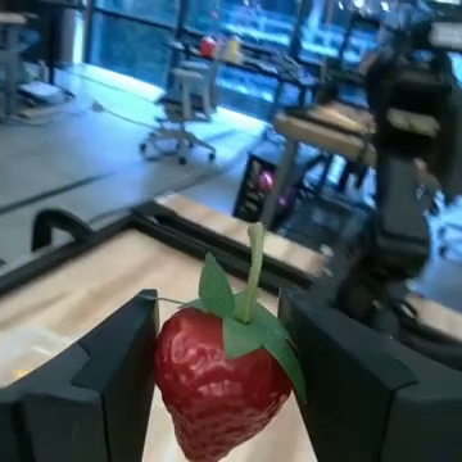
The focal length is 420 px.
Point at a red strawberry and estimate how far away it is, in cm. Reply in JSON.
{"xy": [223, 393], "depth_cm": 8.2}
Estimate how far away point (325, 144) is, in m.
1.736
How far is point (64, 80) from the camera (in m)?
4.990
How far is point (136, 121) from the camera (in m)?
4.331
